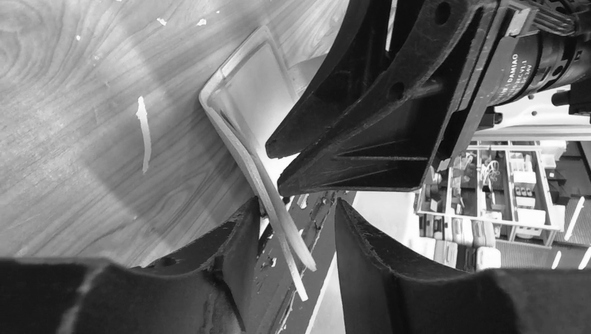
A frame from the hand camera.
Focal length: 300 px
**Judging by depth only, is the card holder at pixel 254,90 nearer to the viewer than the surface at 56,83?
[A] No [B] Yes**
[A] No

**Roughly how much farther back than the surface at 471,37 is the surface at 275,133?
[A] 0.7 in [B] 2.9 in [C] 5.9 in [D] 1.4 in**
[B] 2.9 in

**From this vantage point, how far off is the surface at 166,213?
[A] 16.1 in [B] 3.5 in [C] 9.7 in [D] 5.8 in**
[D] 5.8 in

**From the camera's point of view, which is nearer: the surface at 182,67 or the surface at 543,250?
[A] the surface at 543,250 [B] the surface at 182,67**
[B] the surface at 182,67

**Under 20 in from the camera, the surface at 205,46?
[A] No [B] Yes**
[B] Yes

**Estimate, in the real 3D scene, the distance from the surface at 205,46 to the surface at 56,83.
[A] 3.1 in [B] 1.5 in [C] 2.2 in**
[A] 3.1 in

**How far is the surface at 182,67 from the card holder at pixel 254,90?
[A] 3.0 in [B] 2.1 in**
[B] 2.1 in

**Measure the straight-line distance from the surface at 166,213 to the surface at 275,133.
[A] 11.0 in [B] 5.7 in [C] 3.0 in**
[C] 3.0 in

